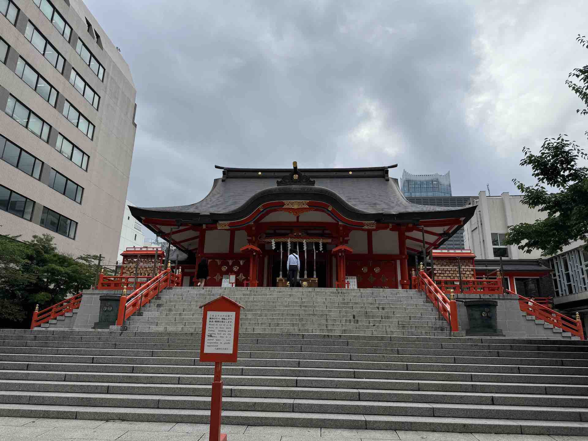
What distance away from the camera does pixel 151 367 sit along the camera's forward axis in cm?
711

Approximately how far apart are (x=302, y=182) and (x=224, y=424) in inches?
481

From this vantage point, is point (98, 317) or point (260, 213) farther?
point (260, 213)

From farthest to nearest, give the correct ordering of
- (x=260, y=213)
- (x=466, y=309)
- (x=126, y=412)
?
1. (x=260, y=213)
2. (x=466, y=309)
3. (x=126, y=412)

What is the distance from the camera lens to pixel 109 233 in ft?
96.5

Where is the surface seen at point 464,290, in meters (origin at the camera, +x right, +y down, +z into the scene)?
(7.12, 2.92, 15.28)

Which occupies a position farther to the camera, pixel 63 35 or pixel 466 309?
pixel 63 35

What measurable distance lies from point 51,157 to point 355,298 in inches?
864

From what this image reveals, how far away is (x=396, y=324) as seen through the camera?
10.2 m

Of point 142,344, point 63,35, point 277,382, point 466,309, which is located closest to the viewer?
point 277,382

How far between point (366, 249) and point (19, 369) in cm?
1405

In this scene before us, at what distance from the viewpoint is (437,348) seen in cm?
814

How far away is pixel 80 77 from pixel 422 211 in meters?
25.6

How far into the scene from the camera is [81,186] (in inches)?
1033

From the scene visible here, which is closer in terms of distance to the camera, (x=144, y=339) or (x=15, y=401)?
(x=15, y=401)

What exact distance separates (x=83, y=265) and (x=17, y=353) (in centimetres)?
1074

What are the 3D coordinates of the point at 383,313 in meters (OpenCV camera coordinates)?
(2.69, 2.79, 10.91)

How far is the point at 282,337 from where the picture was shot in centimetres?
864

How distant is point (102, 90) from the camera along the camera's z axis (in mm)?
29047

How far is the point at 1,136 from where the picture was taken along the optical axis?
1981 cm

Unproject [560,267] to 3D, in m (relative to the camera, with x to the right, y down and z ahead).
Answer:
(18.58, 3.28, 25.45)

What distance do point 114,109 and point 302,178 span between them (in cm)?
2222

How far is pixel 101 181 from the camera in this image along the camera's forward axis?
2858 centimetres
